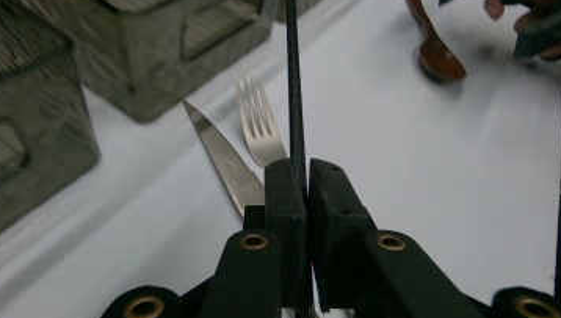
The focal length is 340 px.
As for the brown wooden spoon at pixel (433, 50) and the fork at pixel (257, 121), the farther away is the brown wooden spoon.
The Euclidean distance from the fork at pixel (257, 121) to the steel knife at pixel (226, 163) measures 4.3 centimetres.
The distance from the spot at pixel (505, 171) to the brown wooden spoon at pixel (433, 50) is 12.6 centimetres.
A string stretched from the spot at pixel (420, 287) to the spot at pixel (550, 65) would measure 44.4 centimetres.
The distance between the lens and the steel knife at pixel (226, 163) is 21.1 centimetres.
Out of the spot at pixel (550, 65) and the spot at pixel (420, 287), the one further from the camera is the spot at pixel (550, 65).
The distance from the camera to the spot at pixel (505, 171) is 26.6 centimetres.
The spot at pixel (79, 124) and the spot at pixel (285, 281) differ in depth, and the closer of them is the spot at pixel (285, 281).
